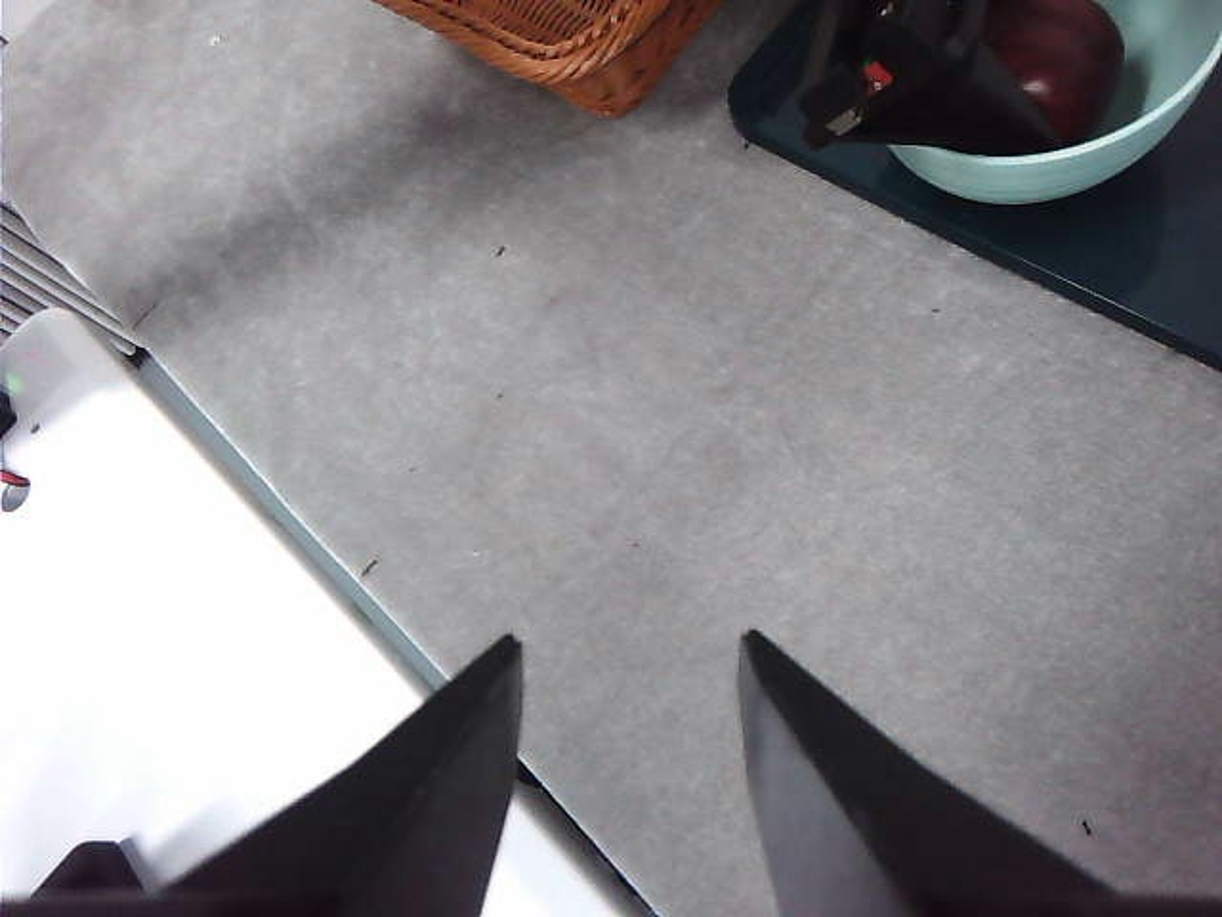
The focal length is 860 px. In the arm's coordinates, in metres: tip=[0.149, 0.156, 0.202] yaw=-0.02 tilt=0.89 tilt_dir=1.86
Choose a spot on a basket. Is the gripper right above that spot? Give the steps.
Basket: pixel (600, 52)
Going straight down, the gripper lands at: (824, 789)
Gap right in the picture: about -0.050 m
Gap up in the picture: about 0.271 m
Picture right, in the arm's axes = (cos(yaw), sin(yaw)) = (cos(-0.02), sin(-0.02)) = (1.000, -0.020)
Picture up, in the arm's axes = (-sin(yaw), cos(yaw)) = (0.020, 1.000)
Move = gap right * picture right + gap up * picture up = -0.050 * (1.000, -0.020) + 0.271 * (0.020, 1.000) = (-0.045, 0.272) m
Goal = tip + move = (0.149, 0.156) + (-0.045, 0.272) = (0.104, 0.428) m
Length of the move = sqrt((-0.045)^2 + 0.272^2) = 0.276 m
Lined up (within 0.02 m)? 0.276 >= 0.02, so no
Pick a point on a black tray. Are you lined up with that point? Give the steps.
Black tray: pixel (1131, 247)
Going straight down, the gripper lands at: (824, 789)
Gap right in the picture: about 0.126 m
Gap up in the picture: about 0.178 m
Picture right, in the arm's axes = (cos(yaw), sin(yaw)) = (cos(-0.02), sin(-0.02)) = (1.000, -0.020)
Picture up, in the arm's axes = (-sin(yaw), cos(yaw)) = (0.020, 1.000)
Move = gap right * picture right + gap up * picture up = 0.126 * (1.000, -0.020) + 0.178 * (0.020, 1.000) = (0.130, 0.175) m
Goal = tip + move = (0.149, 0.156) + (0.130, 0.175) = (0.279, 0.331) m
Length of the move = sqrt(0.130^2 + 0.175^2) = 0.218 m
Lined up (within 0.02 m)? 0.218 >= 0.02, so no
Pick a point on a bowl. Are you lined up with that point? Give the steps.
Bowl: pixel (1173, 37)
Going straight down, the gripper lands at: (824, 789)
Gap right in the picture: about 0.151 m
Gap up in the picture: about 0.240 m
Picture right, in the arm's axes = (cos(yaw), sin(yaw)) = (cos(-0.02), sin(-0.02)) = (1.000, -0.020)
Picture up, in the arm's axes = (-sin(yaw), cos(yaw)) = (0.020, 1.000)
Move = gap right * picture right + gap up * picture up = 0.151 * (1.000, -0.020) + 0.240 * (0.020, 1.000) = (0.156, 0.237) m
Goal = tip + move = (0.149, 0.156) + (0.156, 0.237) = (0.305, 0.393) m
Length of the move = sqrt(0.156^2 + 0.237^2) = 0.284 m
Lined up (within 0.02 m)? 0.284 >= 0.02, so no
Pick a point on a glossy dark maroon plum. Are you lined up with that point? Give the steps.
Glossy dark maroon plum: pixel (1062, 46)
Going straight down, the gripper lands at: (824, 789)
Gap right in the picture: about 0.110 m
Gap up in the picture: about 0.224 m
Picture right, in the arm's axes = (cos(yaw), sin(yaw)) = (cos(-0.02), sin(-0.02)) = (1.000, -0.020)
Picture up, in the arm's axes = (-sin(yaw), cos(yaw)) = (0.020, 1.000)
Move = gap right * picture right + gap up * picture up = 0.110 * (1.000, -0.020) + 0.224 * (0.020, 1.000) = (0.114, 0.222) m
Goal = tip + move = (0.149, 0.156) + (0.114, 0.222) = (0.263, 0.378) m
Length of the move = sqrt(0.114^2 + 0.222^2) = 0.250 m
Lined up (within 0.02 m)? 0.250 >= 0.02, so no
